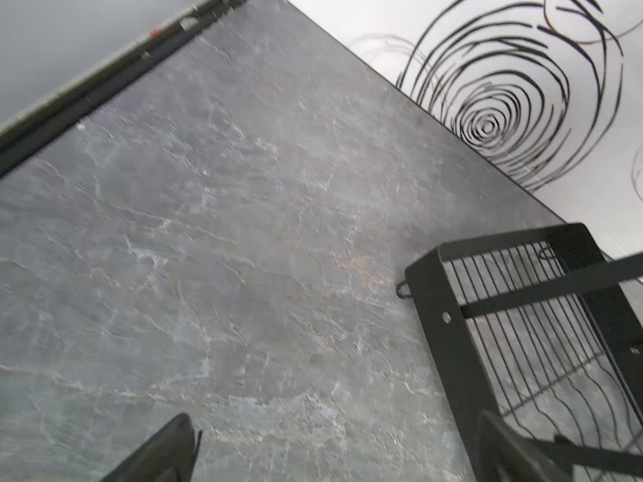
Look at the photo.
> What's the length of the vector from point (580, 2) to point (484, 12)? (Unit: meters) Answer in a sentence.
Going straight from point (580, 2) to point (484, 12) covers 0.106 meters.
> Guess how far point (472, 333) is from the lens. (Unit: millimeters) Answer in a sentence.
The depth of point (472, 333) is 329 millimeters.
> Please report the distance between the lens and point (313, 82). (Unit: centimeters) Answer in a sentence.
From the viewpoint of this photo, point (313, 82) is 39.7 centimeters away.
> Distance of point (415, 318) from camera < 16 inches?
Yep
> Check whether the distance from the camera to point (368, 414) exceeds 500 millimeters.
Nope
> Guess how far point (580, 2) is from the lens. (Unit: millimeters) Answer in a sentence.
The camera is separated from point (580, 2) by 359 millimeters.
